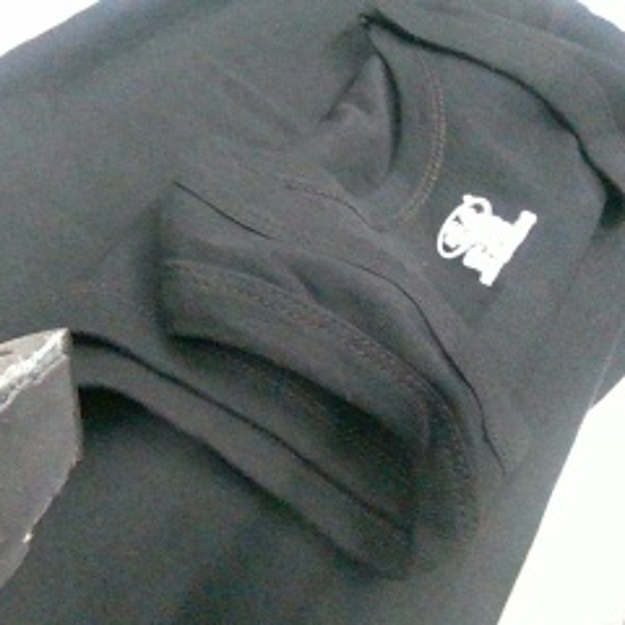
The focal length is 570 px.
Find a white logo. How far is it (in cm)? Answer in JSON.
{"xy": [488, 238], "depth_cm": 18.3}
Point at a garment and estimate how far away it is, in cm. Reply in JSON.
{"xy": [326, 378], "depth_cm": 12.9}
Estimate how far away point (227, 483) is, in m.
0.142
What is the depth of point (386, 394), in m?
0.129
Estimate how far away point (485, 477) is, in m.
0.136
